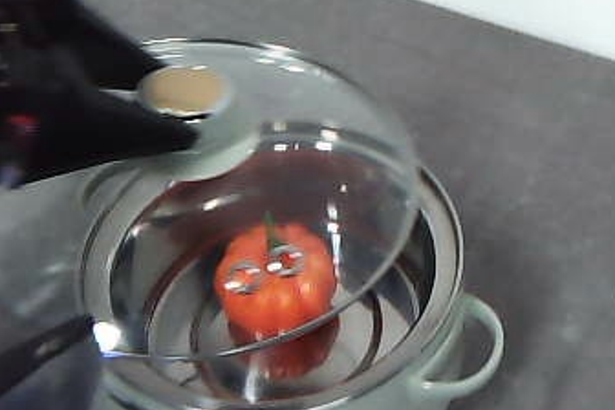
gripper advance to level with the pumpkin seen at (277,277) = 0.356 m.
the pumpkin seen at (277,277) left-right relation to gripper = Left.
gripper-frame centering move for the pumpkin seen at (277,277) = Left: 0.073 m, down: 0.179 m.
